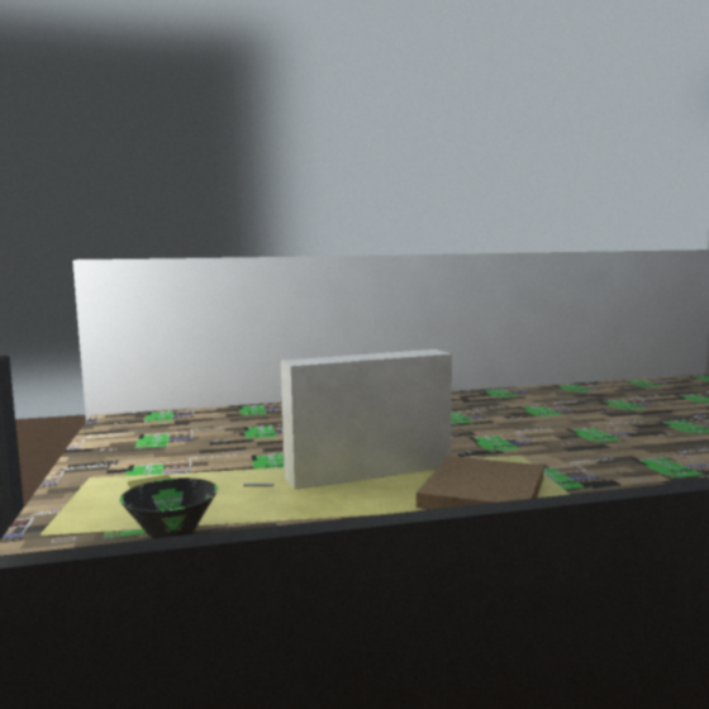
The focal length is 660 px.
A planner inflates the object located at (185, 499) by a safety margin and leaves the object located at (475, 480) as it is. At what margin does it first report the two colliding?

10.1 inches

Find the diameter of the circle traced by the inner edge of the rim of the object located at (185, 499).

4.2 inches

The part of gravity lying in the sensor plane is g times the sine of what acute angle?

82°

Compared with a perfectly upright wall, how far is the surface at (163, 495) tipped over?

32°

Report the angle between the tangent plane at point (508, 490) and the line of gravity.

90°

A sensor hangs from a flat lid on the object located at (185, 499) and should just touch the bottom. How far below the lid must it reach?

2.0 inches

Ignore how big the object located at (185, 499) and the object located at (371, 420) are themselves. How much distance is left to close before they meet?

5.8 inches

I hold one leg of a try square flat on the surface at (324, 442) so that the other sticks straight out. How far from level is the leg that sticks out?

0°

